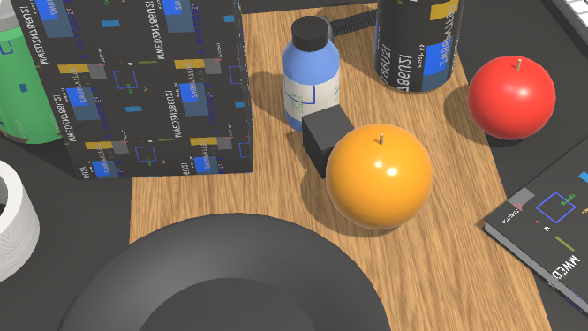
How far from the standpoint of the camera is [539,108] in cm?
66.1

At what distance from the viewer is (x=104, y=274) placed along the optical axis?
610mm

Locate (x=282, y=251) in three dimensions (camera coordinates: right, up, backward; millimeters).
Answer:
(-9, -66, -624)

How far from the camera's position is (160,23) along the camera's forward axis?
0.563 m

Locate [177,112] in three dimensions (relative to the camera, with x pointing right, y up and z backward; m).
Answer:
(-0.092, 0.042, -0.632)

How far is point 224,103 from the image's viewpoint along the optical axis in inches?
24.64

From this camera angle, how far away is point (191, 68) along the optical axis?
59.7 centimetres

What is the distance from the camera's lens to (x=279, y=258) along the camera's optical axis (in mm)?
622

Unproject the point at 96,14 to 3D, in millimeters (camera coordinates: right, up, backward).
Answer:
(-136, 104, -556)

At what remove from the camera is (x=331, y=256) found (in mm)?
614

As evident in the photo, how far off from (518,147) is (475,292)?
15.5 cm

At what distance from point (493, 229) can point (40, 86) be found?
0.387 m

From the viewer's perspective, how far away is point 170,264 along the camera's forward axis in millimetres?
622

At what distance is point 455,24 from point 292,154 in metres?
0.180

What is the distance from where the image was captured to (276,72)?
2.529 ft
